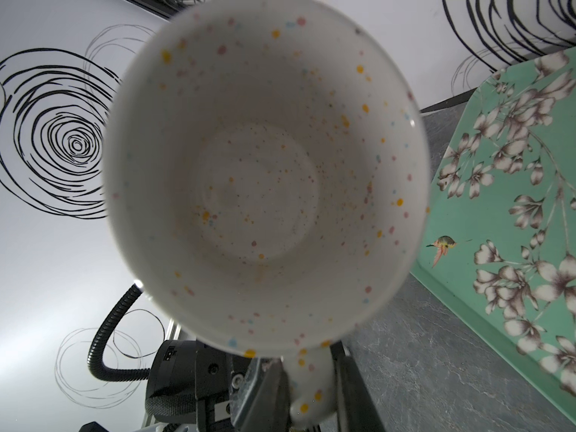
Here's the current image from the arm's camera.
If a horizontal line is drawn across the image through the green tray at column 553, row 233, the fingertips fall below it.
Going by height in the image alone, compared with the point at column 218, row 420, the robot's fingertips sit higher.
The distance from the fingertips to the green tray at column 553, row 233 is 0.298 m.
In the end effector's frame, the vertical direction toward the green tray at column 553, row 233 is down.
